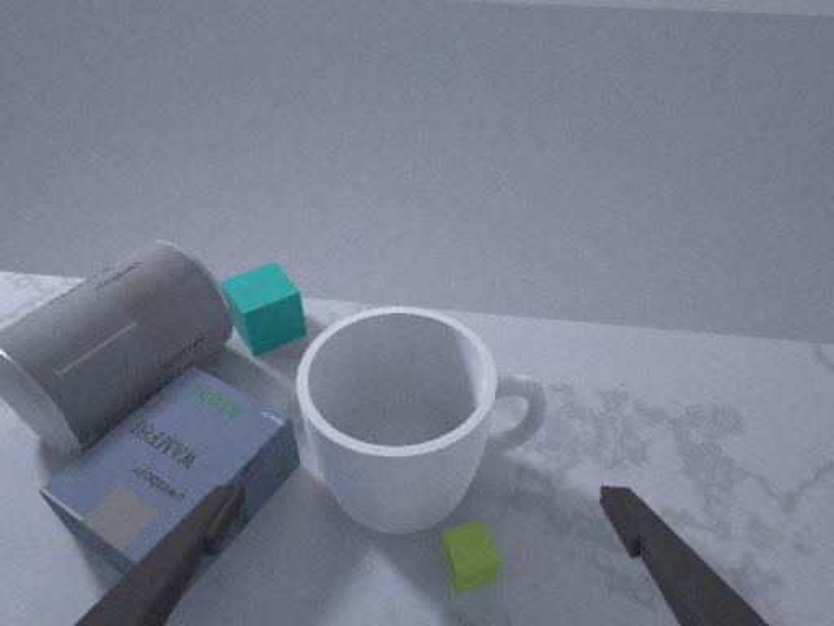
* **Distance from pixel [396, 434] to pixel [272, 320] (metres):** 0.110
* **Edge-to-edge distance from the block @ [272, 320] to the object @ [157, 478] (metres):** 0.047
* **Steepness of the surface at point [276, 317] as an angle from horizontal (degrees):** 90
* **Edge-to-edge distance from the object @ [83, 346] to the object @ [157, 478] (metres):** 0.014
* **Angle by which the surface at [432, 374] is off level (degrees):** 85
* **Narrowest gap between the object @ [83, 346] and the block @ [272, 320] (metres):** 0.004
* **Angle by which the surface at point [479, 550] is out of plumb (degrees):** 90
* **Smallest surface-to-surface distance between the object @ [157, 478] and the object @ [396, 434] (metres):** 0.010
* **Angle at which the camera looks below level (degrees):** 42
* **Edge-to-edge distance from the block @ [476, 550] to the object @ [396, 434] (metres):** 0.009
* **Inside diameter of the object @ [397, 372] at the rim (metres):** 0.079
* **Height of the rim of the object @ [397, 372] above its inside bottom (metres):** 0.067
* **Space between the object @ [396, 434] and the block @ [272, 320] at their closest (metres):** 0.077
